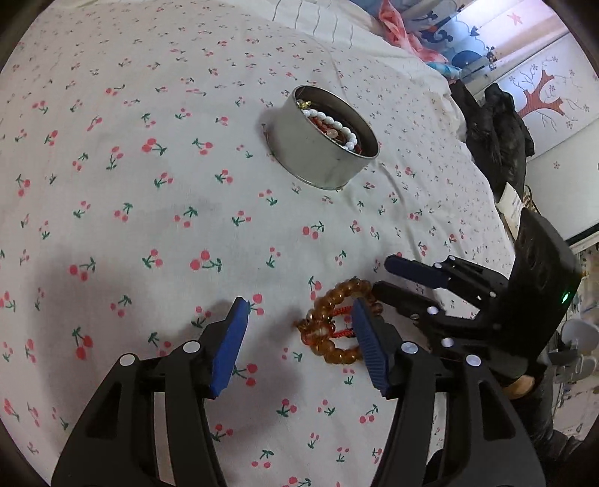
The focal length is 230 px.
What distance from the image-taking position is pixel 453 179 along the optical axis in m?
0.39

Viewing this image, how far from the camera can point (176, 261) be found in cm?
11.9

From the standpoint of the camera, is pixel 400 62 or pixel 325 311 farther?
pixel 400 62

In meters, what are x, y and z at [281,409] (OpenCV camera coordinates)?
(-0.009, 0.095, 0.107)

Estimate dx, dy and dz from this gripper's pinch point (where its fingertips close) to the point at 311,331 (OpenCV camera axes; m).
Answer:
(0.010, 0.024, 0.017)

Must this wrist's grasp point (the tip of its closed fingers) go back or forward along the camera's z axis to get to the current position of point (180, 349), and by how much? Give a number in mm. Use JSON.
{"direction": "back", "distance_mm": 57}

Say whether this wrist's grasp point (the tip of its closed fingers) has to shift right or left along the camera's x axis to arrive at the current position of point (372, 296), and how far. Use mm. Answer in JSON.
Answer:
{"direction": "right", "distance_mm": 64}

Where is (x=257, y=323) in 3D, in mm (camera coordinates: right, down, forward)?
(-25, 48, 133)

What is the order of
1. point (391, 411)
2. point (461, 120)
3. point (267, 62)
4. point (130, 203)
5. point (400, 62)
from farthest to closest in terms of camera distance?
1. point (461, 120)
2. point (400, 62)
3. point (267, 62)
4. point (391, 411)
5. point (130, 203)

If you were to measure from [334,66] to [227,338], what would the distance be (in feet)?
1.35

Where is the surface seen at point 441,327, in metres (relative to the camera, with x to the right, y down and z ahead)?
(0.096, 0.055, 0.126)

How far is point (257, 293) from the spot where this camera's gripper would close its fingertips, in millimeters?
26

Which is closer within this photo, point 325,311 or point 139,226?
point 139,226

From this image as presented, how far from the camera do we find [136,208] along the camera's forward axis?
4.39 inches

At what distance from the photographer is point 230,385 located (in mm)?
108

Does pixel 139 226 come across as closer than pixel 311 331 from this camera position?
Yes

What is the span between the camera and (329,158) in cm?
17.1

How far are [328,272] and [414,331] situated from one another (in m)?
0.11

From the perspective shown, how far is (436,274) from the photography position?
0.562ft

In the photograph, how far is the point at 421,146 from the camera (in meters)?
0.35

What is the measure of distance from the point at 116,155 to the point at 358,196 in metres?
0.21

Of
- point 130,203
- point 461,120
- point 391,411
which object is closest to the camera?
point 130,203

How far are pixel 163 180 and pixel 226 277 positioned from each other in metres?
0.07

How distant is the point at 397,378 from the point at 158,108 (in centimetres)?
21.9

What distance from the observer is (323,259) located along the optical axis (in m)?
0.17

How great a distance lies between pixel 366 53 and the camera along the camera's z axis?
1.435ft

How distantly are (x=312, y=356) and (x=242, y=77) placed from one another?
0.895 feet
